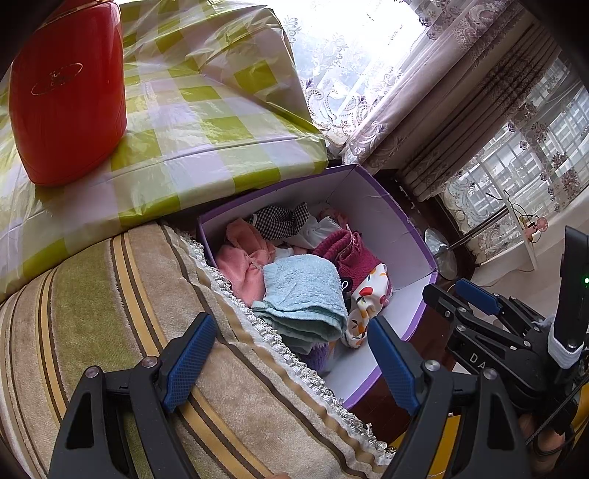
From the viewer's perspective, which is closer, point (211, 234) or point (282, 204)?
point (211, 234)

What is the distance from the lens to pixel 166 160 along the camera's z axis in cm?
18.8

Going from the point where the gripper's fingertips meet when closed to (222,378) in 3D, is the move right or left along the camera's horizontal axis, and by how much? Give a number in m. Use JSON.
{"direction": "left", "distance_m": 0.030}

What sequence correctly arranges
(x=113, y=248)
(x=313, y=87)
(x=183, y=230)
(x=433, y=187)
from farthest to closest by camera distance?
(x=433, y=187) → (x=313, y=87) → (x=183, y=230) → (x=113, y=248)

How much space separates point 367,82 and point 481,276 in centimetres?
165.8

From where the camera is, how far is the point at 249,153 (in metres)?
0.233

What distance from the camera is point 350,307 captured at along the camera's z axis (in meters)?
0.298

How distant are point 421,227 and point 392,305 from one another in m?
1.520

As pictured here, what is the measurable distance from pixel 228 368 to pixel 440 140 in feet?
5.662

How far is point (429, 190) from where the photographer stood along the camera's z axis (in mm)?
1413

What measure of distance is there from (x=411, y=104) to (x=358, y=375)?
1078 mm

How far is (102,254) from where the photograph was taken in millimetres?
118

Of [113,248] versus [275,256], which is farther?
[275,256]

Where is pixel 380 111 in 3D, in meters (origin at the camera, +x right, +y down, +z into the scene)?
(0.455, -0.721, 0.915)

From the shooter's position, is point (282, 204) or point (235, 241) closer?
point (235, 241)

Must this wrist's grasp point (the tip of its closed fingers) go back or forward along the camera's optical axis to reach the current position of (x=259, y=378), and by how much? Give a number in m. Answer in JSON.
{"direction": "back", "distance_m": 0.036}

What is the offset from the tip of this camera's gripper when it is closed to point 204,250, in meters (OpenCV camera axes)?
(-0.077, -0.038, 0.067)

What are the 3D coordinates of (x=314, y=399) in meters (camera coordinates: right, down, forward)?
(0.013, 0.074, 0.098)

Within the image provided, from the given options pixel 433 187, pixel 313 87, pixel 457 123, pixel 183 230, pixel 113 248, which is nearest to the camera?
pixel 113 248

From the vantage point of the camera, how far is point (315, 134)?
0.300m

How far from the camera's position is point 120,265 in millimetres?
113

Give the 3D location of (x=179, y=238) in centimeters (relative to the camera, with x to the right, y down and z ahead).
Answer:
(-9.2, -1.3, 17.4)

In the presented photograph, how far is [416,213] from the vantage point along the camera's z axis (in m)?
1.660

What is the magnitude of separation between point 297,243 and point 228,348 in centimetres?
24.7

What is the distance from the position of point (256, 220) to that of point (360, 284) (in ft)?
0.555

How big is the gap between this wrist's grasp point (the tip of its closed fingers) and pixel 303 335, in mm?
65

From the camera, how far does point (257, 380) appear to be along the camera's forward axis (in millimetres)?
94
